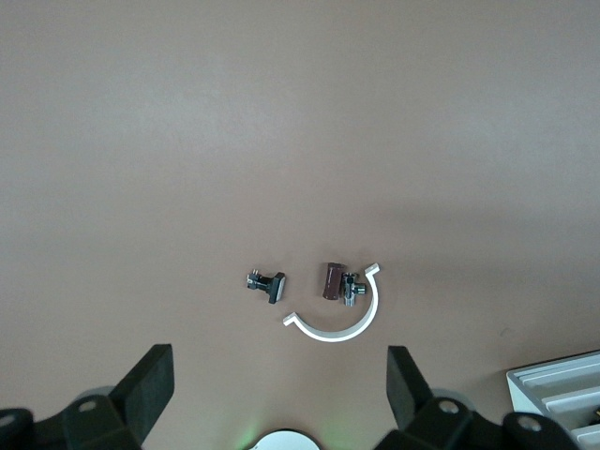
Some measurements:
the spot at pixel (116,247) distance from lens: 0.666 m
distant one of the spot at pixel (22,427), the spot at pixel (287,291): the spot at pixel (287,291)
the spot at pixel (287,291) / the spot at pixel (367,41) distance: 0.444 m
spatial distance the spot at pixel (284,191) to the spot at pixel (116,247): 0.328 m
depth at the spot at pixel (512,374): 0.663 m
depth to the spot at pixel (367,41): 0.580 m
